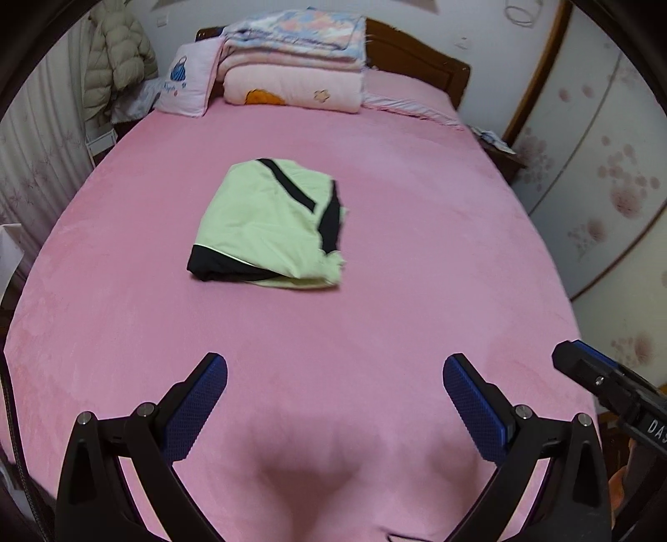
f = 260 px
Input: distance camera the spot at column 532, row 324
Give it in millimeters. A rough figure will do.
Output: 521 millimeters
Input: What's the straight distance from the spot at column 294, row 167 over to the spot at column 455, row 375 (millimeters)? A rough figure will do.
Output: 576 millimeters
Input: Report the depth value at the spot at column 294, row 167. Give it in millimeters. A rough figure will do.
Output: 558 millimeters
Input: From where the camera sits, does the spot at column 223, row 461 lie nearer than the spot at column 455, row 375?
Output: no
